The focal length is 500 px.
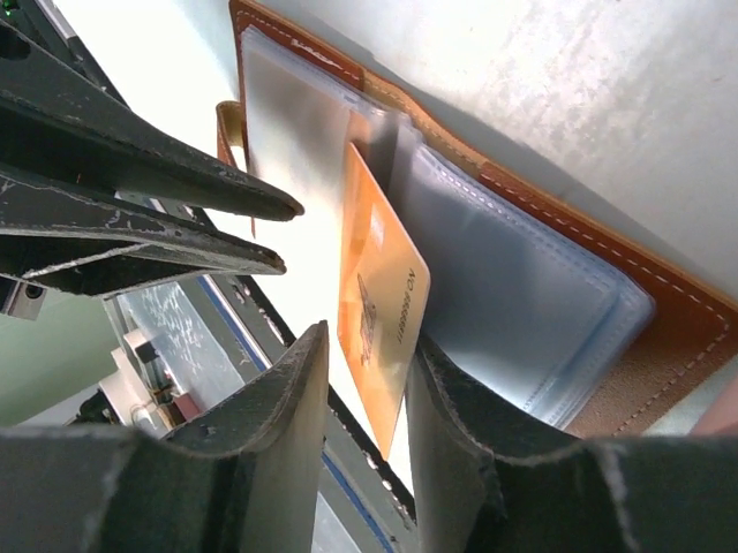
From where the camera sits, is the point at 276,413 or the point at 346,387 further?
the point at 346,387

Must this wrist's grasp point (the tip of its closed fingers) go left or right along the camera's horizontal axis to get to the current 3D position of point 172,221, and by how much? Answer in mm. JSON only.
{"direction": "left", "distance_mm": 50}

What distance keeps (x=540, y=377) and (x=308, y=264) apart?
110 millimetres

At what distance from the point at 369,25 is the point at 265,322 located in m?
0.195

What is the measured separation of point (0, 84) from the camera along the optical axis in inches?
4.56

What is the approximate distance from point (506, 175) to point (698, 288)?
0.042m

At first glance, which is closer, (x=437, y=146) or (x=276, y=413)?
(x=276, y=413)

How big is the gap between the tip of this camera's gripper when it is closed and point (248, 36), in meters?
0.098

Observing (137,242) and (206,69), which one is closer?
(137,242)

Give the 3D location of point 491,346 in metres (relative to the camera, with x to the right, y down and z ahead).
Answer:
(0.031, 0.018, 0.127)

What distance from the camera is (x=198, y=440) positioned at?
67 mm

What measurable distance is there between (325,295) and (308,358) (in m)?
0.096

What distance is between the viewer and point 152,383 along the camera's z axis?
824 mm

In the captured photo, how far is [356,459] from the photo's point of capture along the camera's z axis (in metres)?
0.269

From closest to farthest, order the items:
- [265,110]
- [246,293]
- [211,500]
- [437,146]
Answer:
1. [211,500]
2. [437,146]
3. [265,110]
4. [246,293]

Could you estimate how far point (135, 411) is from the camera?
0.951 m

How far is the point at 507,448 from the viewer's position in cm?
6.5

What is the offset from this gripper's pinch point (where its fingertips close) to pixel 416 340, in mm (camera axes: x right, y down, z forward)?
(13, -1, -26)

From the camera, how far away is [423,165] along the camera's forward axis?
12.2 centimetres

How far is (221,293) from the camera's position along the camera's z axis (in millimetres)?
328

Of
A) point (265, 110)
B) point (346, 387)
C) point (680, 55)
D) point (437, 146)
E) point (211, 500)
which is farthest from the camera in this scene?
point (346, 387)

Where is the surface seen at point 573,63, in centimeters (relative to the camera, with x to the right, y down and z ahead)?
(3.6, -3.8, 8.7)

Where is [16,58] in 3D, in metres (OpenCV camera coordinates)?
(-0.085, -0.053, 0.120)

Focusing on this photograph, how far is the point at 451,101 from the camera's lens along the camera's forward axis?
0.367 feet

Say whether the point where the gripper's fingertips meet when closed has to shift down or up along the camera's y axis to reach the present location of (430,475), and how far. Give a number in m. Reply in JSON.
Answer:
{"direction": "down", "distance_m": 0.017}

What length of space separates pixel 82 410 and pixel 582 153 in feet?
3.520
